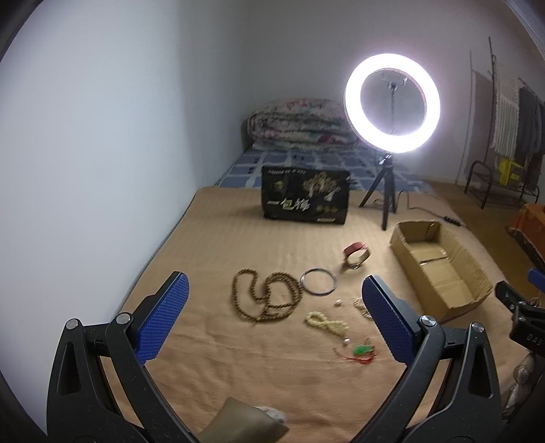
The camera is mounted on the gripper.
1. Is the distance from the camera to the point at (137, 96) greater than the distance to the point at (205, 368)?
yes
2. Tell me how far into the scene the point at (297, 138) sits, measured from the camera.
Roughly 1241 millimetres from the viewpoint.
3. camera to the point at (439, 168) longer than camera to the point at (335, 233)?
yes
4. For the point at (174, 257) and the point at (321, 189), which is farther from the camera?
The point at (321, 189) is farther.
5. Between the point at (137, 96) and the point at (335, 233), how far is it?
approx 603 millimetres
